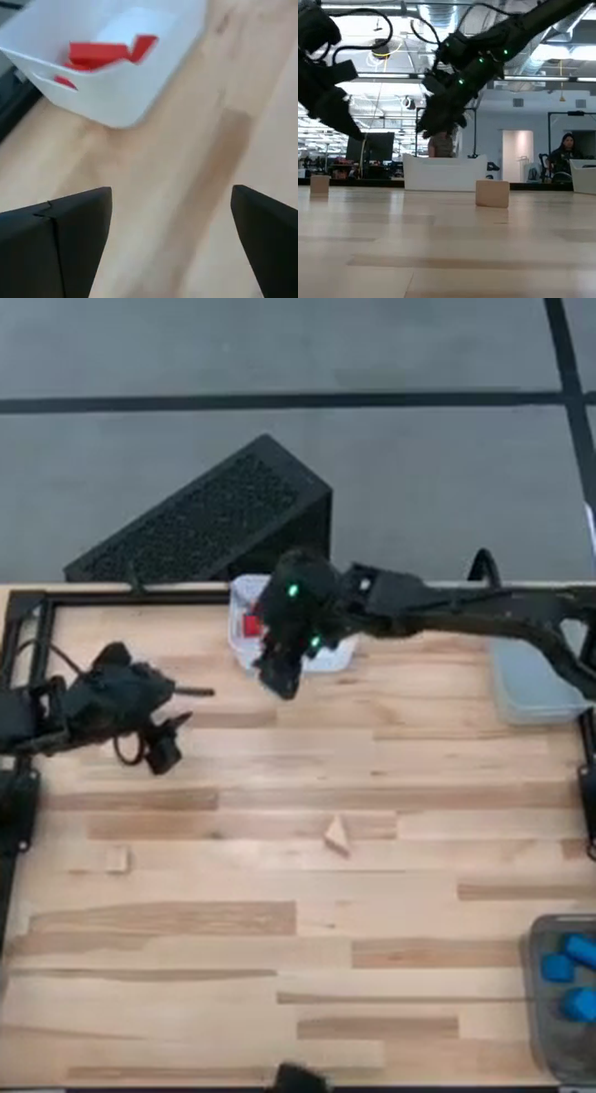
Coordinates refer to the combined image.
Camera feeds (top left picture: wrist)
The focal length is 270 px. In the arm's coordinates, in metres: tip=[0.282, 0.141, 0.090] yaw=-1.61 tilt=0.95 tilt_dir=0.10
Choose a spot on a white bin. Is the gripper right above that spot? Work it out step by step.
White bin: pixel (126, 91)
Spot straight below the gripper: (186, 256)
Offset right in the image ≈ -0.037 m
Offset up in the image ≈ 0.120 m
Image right, in the arm's axes = (cos(yaw), sin(yaw)) = (cos(-1.61), sin(-1.61)) = (-0.039, -0.999)
Image up, in the arm's axes = (-sin(yaw), cos(yaw)) = (0.999, -0.039)
Move = offset right · image right + offset up · image up = -0.037 · (-0.039, -0.999) + 0.120 · (0.999, -0.039) = (0.121, 0.032) m
Target = tip + move = (0.282, 0.141) + (0.121, 0.032) = (0.403, 0.173) m
Distance to move = √(0.121² + 0.032²) = 0.125 m
Lined up (within 0.02 m)? 0.125 ≥ 0.02, so no
